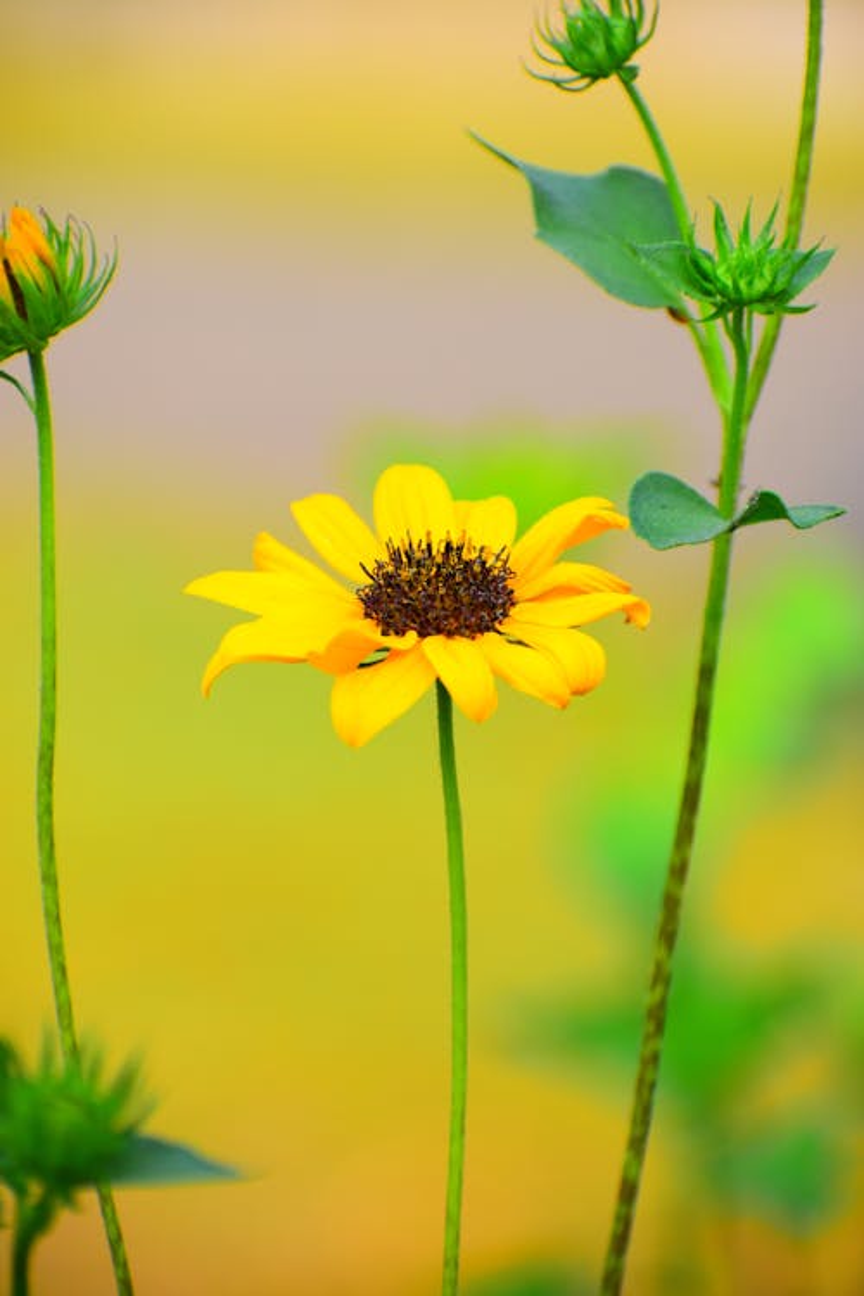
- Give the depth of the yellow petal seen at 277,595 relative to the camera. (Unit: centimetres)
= 37.3
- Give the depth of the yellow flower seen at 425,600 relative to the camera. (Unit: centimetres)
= 37.2
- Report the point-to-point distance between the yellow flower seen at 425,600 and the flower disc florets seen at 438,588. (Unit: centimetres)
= 0.3
